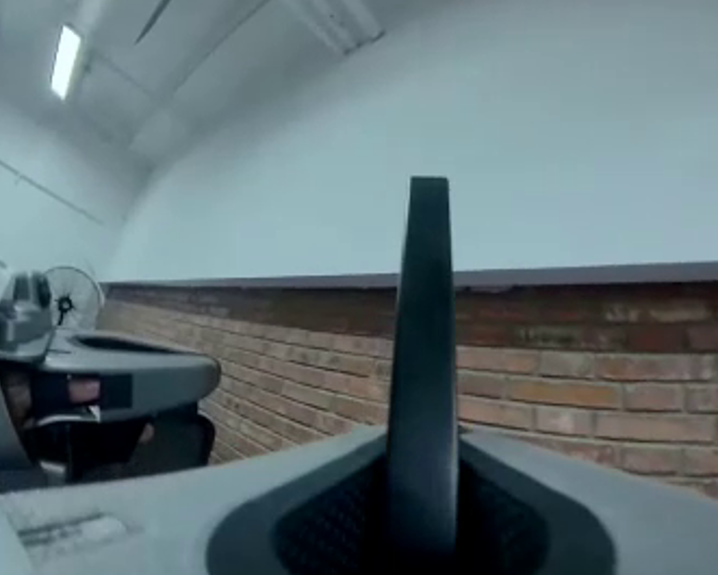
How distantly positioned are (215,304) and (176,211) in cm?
113.4

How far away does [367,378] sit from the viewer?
0.907 metres

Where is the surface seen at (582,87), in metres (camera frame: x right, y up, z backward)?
(0.570, 0.526, -0.639)

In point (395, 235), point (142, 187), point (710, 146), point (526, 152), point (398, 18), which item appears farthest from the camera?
point (142, 187)

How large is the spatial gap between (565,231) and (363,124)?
0.901 metres

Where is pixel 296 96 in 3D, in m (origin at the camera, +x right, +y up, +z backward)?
(-0.411, 1.128, -1.795)

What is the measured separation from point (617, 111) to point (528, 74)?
326mm

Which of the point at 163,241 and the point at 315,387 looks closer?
the point at 315,387

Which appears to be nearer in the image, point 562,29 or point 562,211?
point 562,211

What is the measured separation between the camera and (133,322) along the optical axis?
2479mm

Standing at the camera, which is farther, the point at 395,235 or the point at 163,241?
the point at 163,241

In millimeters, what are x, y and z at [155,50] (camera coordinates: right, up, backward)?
(-1918, 2027, -2360)

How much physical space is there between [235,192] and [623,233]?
5.635 ft

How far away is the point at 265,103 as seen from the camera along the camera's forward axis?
6.938 feet

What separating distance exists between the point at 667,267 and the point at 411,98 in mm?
991

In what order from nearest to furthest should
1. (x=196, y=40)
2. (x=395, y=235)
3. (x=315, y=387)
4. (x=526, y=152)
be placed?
(x=526, y=152)
(x=395, y=235)
(x=315, y=387)
(x=196, y=40)

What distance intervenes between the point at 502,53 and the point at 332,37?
1141 mm

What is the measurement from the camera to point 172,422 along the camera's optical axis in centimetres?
101.5

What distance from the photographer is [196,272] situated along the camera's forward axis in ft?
5.236

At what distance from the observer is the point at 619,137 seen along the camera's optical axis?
0.538 m

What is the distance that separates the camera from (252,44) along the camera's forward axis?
2127mm

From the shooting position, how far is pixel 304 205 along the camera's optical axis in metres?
1.194

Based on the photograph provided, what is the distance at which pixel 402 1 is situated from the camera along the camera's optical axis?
151.9 centimetres
